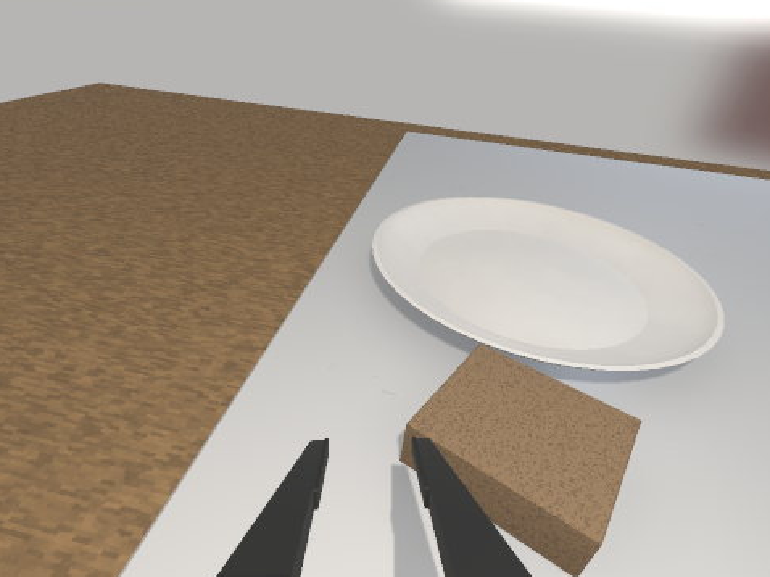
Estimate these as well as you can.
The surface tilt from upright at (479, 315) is 89 deg.
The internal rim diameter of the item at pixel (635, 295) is 238 mm.
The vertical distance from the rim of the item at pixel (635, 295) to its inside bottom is 18 mm.
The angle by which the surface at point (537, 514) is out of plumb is 1 deg.
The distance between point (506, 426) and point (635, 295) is 209 mm.
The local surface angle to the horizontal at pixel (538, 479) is 0 deg.
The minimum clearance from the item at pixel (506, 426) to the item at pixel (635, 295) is 5 mm.
